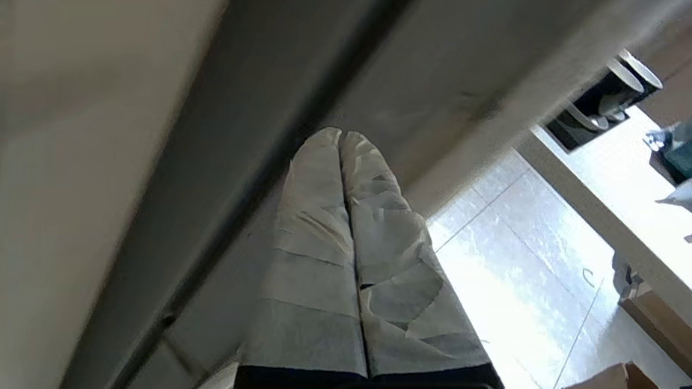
**Question:** From this vantage point, how far off is the surface at (544, 211)? (in meters)
**Answer:** 2.12m

**Question:** The surface at (594, 327) is how far from the surface at (646, 224)? (in meters)
**Answer:** 1.28m

**Question:** Give the 3D distance separating the surface at (657, 266) and the surface at (555, 329). (in meters)
**Answer:** 1.16m

**Question:** What depth does the camera see the surface at (594, 327) at? (in meters)
**Answer:** 1.81m

**Question:** Is the surface at (555, 329) further back in the scene than the surface at (646, 224)? Return a boolean.
**Answer:** true

